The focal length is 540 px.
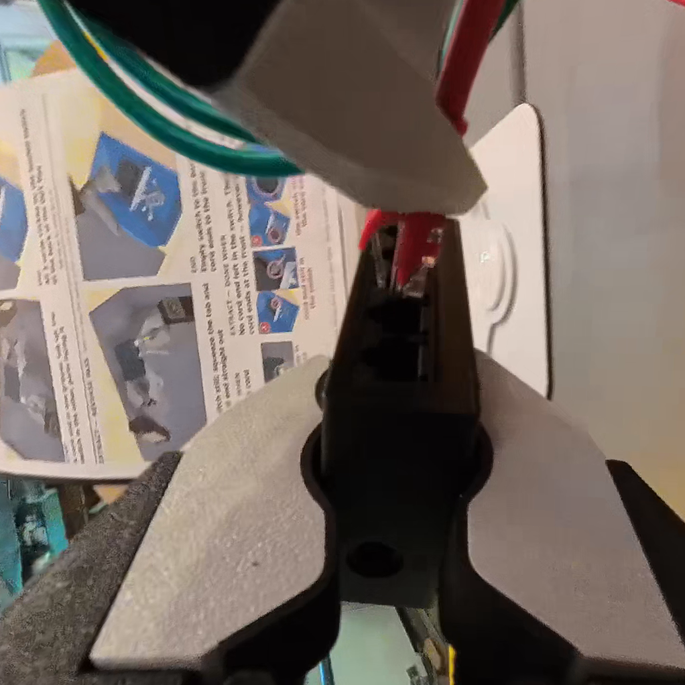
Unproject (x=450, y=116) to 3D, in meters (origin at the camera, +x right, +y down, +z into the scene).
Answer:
(0.017, -0.034, 0.085)

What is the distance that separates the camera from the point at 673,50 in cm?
25.1

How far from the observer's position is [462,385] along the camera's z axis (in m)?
0.08

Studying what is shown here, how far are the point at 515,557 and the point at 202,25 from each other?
2.72 inches

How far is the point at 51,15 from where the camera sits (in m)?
0.14

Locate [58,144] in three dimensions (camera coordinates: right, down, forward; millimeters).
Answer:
(-189, -131, 409)

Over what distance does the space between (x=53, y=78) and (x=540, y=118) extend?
33.1 cm

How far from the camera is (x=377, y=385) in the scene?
3.29 inches

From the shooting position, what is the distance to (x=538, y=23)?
371 mm

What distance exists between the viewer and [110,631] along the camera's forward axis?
6.5 centimetres

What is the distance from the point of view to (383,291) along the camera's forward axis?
10.7cm

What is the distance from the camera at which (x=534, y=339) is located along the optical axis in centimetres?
39.1

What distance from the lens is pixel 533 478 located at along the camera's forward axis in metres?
0.08

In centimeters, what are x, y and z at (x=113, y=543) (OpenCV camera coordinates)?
(-3.2, 2.9, 7.7)

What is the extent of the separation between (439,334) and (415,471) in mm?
25
